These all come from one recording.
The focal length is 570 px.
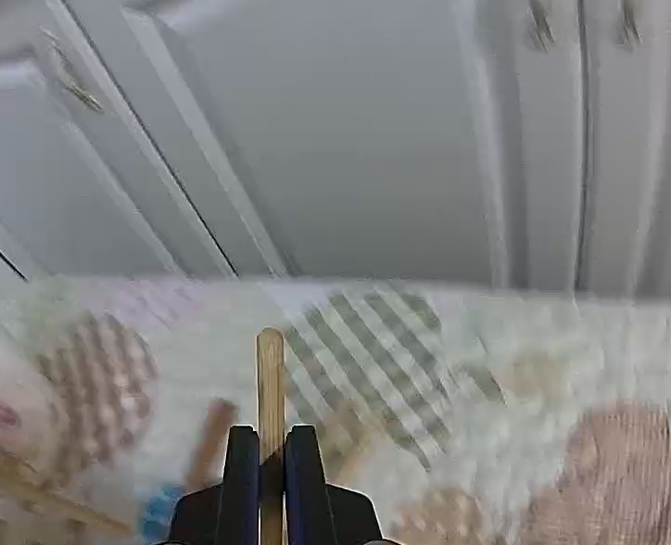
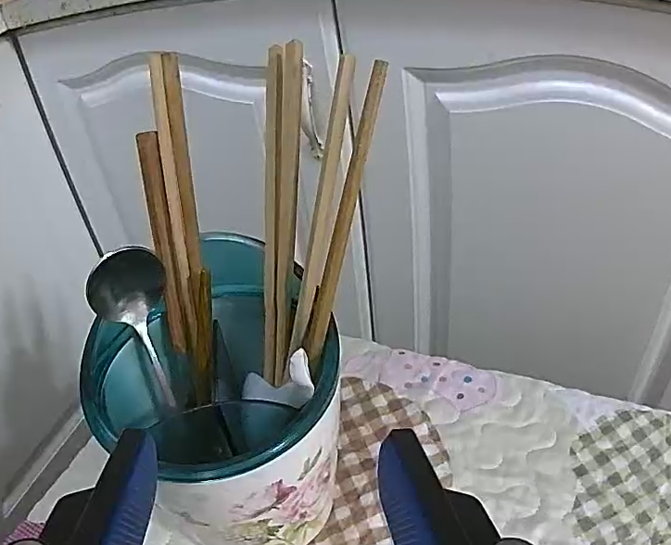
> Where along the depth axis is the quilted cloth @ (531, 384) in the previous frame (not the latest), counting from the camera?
About 0.266 m.
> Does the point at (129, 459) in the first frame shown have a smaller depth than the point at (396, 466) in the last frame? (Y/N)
N.
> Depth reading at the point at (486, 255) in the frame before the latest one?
About 0.631 m.
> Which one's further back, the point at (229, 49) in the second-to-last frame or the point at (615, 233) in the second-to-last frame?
The point at (615, 233) in the second-to-last frame.
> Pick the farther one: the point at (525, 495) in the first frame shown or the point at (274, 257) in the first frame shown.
The point at (274, 257) in the first frame shown.
